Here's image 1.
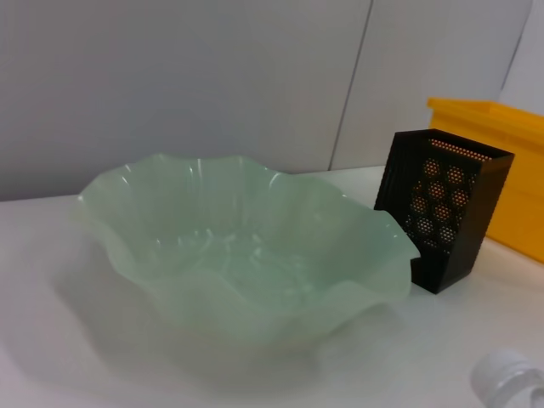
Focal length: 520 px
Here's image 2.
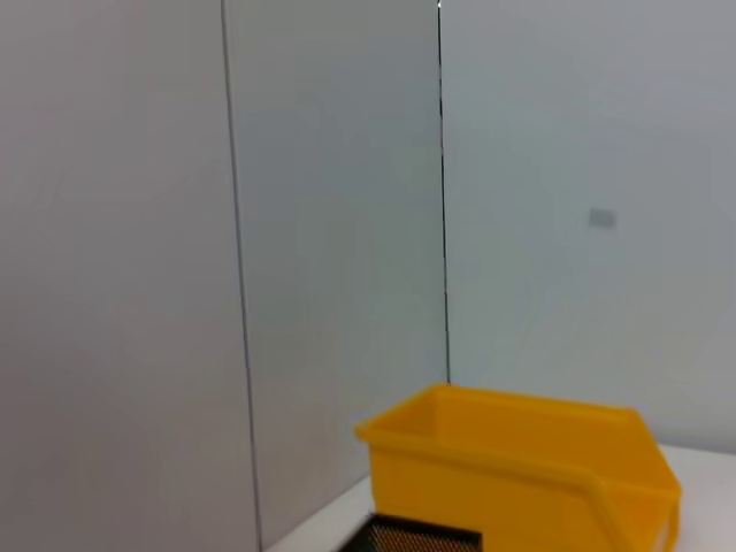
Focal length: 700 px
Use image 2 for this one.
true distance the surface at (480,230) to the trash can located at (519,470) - 48cm
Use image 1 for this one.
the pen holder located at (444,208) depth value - 39cm
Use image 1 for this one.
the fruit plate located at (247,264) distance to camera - 39cm
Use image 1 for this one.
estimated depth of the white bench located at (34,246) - 36cm
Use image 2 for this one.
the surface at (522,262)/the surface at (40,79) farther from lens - the surface at (522,262)
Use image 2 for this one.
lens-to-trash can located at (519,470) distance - 48cm
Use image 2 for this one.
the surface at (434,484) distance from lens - 53cm
